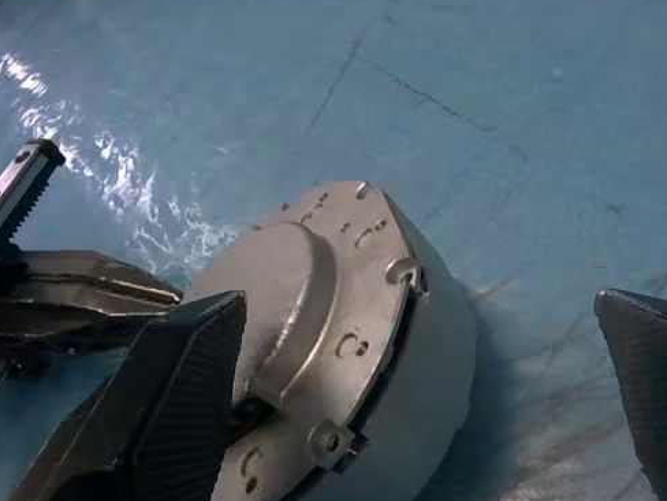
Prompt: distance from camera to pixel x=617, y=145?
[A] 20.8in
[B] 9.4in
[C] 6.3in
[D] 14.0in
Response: [C] 6.3in

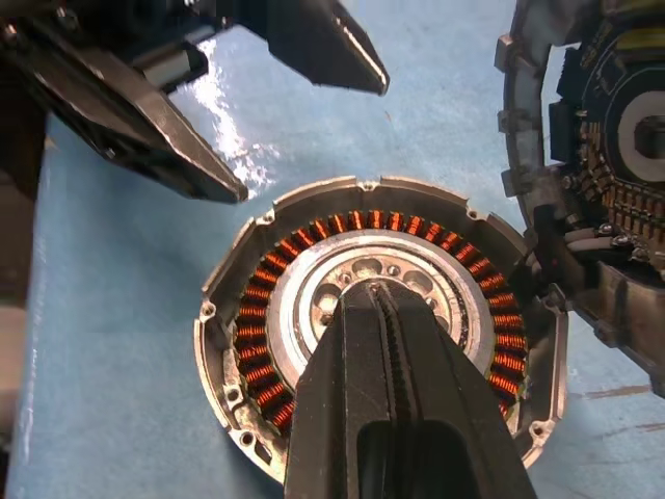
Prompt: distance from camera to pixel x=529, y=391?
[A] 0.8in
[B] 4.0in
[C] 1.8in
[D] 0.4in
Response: [B] 4.0in

